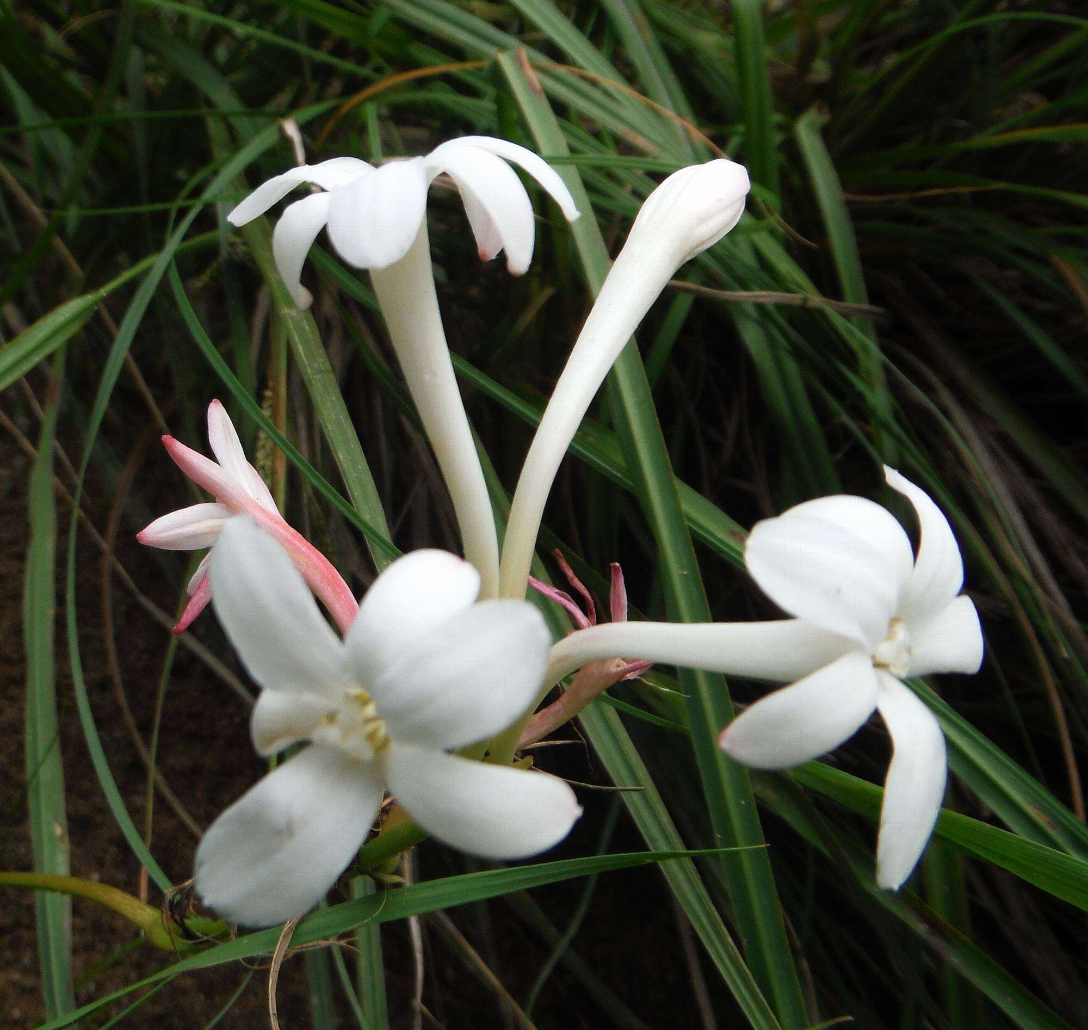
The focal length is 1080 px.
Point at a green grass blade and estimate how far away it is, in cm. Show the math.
Pixel: (44, 722)
Opposite edges: (50, 1016), (61, 352)
Span in pixels = sqrt((61 - 50)**2 + (1016 - 352)**2) = 664 px
True span ~ 9.4 cm
Depth = focal length * true span / span in pixels = 1080 * 9.4 / 664 = 15.3 cm
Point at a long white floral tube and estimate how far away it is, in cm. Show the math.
Pixel: (610, 330)
Opposite edges: (499, 588), (718, 160)
Span in pixels = sqrt((718 - 499)**2 + (588 - 160)**2) = 481 px
True span ~ 5.0 cm
Depth = focal length * true span / span in pixels = 1080 * 5.0 / 481 = 11.2 cm
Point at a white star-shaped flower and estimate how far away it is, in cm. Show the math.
Pixel: (873, 645)
Opposite edges: (854, 498), (883, 886)
Span in pixels = sqrt((883 - 854)**2 + (886 - 498)**2) = 389 px
True span ~ 3.1 cm
Depth = focal length * true span / span in pixels = 1080 * 3.1 / 389 = 8.6 cm
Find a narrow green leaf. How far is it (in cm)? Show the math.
Pixel: (386, 909)
Opposite edges: (38, 1029), (718, 849)
Span in pixels = sqrt((718 - 38)**2 + (1029 - 849)**2) = 703 px
True span ~ 6.9 cm
Depth = focal length * true span / span in pixels = 1080 * 6.9 / 703 = 10.6 cm
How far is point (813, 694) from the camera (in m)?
0.084
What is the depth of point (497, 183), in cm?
9.7
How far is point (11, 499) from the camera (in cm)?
21.2
